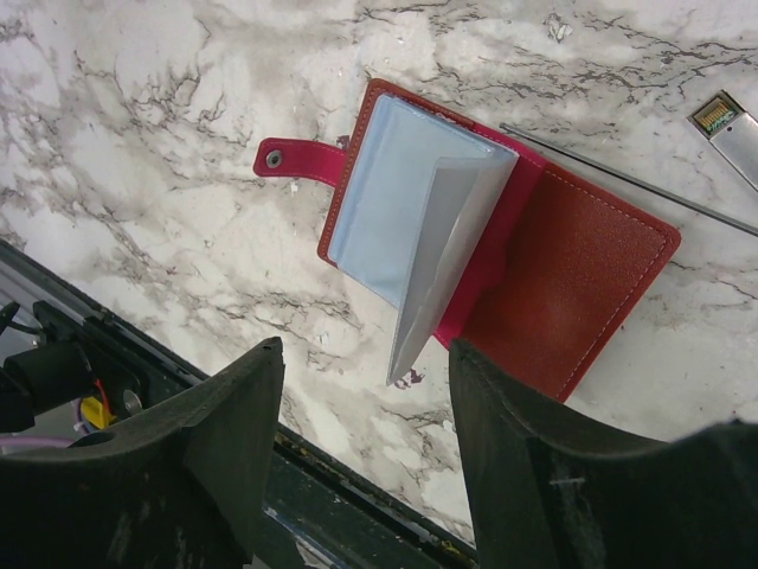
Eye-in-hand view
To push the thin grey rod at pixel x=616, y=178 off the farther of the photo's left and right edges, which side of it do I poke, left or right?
Right.

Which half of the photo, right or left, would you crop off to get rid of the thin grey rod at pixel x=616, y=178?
Right.

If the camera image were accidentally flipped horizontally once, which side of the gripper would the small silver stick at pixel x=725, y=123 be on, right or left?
Left.

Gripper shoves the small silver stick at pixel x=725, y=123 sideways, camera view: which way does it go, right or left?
Right.

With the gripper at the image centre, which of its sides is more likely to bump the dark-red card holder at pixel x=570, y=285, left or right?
Right.

